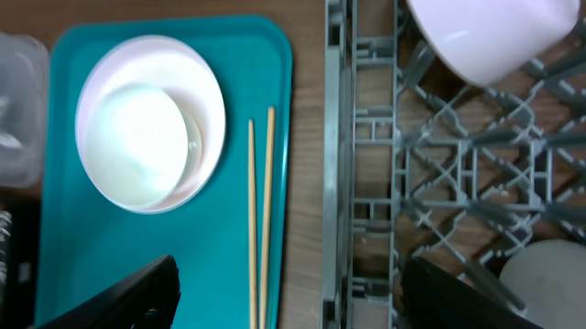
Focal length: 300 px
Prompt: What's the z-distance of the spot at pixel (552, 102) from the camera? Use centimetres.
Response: 23.3

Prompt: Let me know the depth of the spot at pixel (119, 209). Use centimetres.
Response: 34.2

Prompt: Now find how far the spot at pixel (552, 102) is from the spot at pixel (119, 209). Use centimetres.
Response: 43.2

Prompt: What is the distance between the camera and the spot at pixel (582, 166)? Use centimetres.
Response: 22.4

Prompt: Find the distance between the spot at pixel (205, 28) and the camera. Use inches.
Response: 12.1

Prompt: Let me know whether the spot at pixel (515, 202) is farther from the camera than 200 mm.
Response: yep

